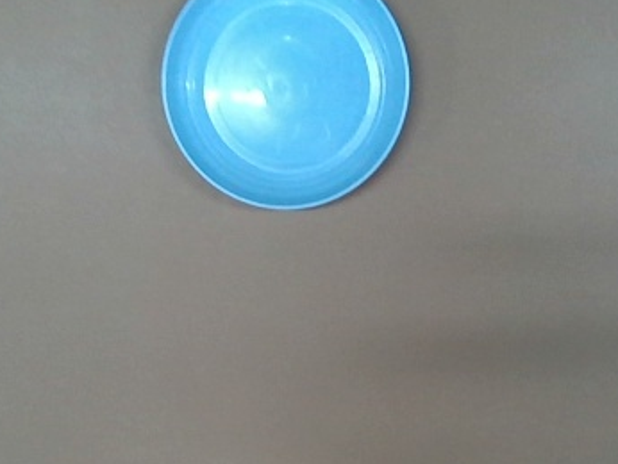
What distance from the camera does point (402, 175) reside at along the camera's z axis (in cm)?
59.9

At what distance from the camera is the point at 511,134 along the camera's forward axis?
0.594m

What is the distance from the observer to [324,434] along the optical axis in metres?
0.624

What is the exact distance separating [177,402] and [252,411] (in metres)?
0.069

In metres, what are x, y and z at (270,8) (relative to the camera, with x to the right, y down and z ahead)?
(-0.031, -0.181, 0.580)

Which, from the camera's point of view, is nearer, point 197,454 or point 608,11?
point 608,11

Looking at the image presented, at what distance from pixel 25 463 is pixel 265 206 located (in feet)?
1.098

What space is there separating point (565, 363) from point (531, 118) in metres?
0.218

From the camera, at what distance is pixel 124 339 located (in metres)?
0.617

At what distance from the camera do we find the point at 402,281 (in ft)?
1.995

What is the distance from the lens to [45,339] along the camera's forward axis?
24.33 inches

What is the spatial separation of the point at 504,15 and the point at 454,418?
351 millimetres

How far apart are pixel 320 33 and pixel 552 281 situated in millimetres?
291

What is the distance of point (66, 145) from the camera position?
0.600m

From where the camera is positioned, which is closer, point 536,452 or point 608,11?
point 608,11

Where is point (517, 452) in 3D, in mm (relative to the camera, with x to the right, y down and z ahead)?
(192, 204, 623)

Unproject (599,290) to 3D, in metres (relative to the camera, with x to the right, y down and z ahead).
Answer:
(0.256, 0.052, 0.607)

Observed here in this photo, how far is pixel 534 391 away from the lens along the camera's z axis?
2.024 ft

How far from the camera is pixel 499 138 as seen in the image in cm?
59.4

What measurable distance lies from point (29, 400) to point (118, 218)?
19.1cm
